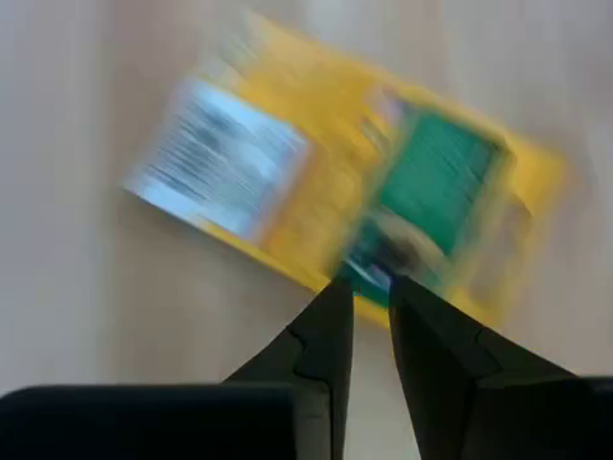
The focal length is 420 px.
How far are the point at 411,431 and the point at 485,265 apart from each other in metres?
0.055

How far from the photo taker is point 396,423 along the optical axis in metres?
0.122

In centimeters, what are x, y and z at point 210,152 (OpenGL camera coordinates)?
(-3.0, 2.4, -13.3)

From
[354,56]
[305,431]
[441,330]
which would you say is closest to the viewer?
[305,431]

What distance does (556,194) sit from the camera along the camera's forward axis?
0.130 m

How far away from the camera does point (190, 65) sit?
0.502 feet

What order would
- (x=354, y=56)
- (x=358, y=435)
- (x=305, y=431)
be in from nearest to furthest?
(x=305, y=431), (x=358, y=435), (x=354, y=56)

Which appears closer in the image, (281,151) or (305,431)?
(305,431)

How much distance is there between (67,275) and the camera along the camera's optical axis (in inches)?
5.59

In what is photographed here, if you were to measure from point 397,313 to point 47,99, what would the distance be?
14.4cm

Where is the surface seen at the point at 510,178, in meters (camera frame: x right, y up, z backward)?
(0.062, 0.016, -0.122)

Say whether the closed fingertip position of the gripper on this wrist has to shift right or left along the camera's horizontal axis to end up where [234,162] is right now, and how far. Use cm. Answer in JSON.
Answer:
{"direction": "left", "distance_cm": 4.1}

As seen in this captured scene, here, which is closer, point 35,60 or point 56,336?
point 56,336

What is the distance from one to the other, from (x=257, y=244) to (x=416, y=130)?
0.197ft

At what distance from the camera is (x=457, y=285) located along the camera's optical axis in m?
0.127

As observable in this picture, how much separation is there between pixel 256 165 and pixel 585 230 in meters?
0.107

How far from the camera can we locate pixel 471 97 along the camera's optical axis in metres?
0.140

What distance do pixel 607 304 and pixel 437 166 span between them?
6.9 centimetres

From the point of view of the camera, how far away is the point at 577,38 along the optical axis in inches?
5.51

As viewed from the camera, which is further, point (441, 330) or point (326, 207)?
point (326, 207)

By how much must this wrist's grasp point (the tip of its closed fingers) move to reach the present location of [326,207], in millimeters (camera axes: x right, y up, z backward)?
(-13, 25, -17)

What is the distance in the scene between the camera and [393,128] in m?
0.128

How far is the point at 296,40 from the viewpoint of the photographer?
141 mm

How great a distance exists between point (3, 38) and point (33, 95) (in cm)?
2.7

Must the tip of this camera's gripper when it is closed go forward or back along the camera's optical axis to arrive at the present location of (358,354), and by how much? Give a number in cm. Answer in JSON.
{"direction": "forward", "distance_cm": 1.9}

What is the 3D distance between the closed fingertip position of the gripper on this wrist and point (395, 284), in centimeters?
0.6

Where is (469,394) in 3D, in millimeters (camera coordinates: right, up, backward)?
(25, -25, -62)
